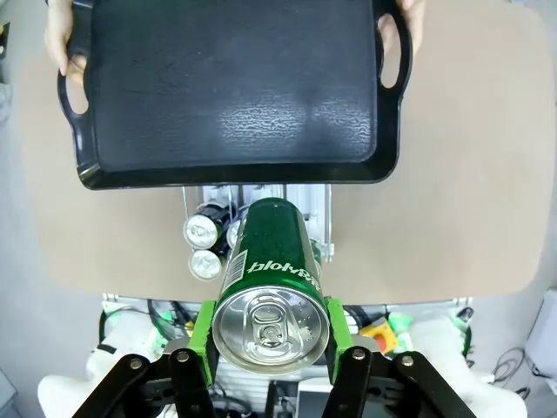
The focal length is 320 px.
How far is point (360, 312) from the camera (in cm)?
75.3
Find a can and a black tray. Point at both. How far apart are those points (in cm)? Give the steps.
Can: pixel (204, 228), depth ≈ 43.8 cm
Black tray: pixel (207, 91), depth ≈ 32.2 cm
Offset in the image plane ≈ 15.6 cm
Depth offset = 43.8 - 32.2 = 11.6 cm
Straight-line distance = √(offset in the image plane² + depth offset²) = √(15.6² + 11.6²) = 19.4 cm
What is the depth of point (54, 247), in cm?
64.3
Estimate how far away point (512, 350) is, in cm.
158.4
